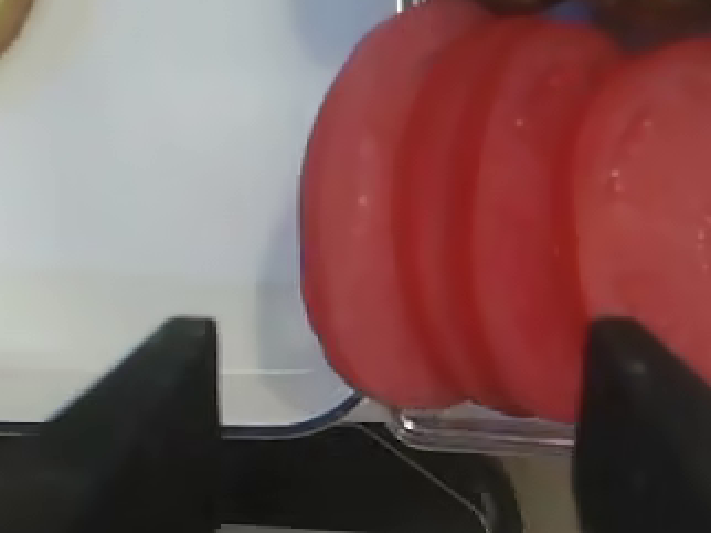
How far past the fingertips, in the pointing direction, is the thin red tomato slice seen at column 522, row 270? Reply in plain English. In the pointing direction, the distance still to close between the jaws and the thin red tomato slice seen at column 522, row 270 is 84 mm.
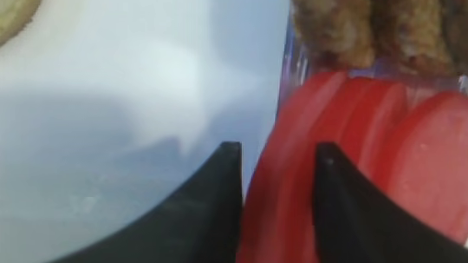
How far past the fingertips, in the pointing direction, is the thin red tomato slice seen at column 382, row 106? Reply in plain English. In the pointing direction, the distance still to close between the jaws and the thin red tomato slice seen at column 382, row 106 is 19 mm.
